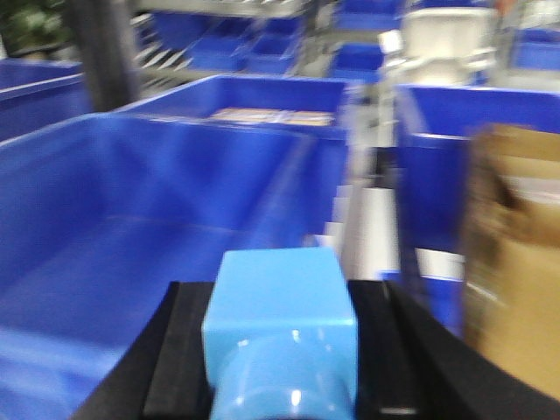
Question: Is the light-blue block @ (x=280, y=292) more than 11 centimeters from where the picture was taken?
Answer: no

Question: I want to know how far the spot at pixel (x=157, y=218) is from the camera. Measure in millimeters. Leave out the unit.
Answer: 639

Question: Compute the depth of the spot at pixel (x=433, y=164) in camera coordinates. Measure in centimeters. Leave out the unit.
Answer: 57.3

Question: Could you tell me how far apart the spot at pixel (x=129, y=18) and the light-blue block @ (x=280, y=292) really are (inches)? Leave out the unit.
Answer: 32.9

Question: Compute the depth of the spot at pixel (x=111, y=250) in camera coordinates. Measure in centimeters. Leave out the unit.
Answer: 55.3

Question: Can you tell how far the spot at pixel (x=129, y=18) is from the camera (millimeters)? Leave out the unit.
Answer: 796

